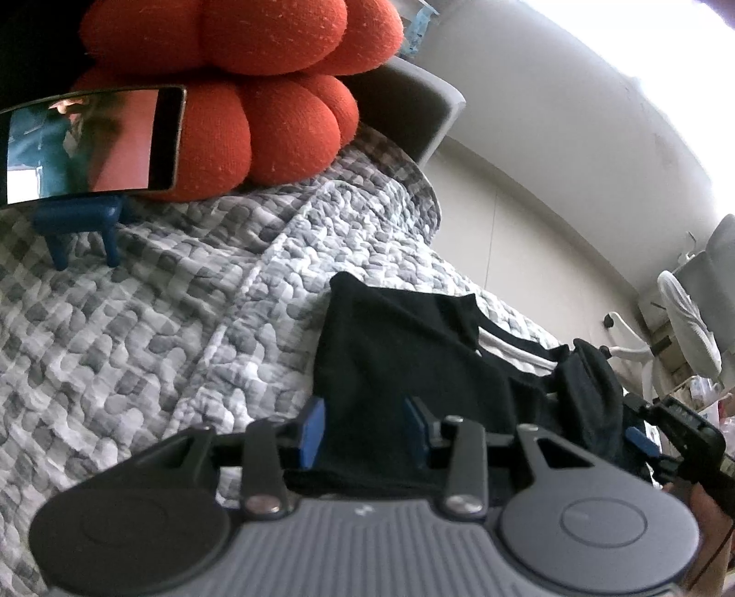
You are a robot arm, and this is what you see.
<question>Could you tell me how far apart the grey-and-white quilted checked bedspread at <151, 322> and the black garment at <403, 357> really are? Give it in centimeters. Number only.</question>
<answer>17.8</answer>
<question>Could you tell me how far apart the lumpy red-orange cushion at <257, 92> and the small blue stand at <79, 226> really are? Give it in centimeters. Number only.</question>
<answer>20.1</answer>
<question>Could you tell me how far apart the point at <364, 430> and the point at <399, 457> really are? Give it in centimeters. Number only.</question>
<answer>2.7</answer>
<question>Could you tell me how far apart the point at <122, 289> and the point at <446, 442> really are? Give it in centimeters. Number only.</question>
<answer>23.6</answer>
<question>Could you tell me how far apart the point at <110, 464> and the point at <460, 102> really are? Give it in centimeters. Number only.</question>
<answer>61.1</answer>
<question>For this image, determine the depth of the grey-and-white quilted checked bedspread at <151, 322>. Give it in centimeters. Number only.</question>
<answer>20.3</answer>
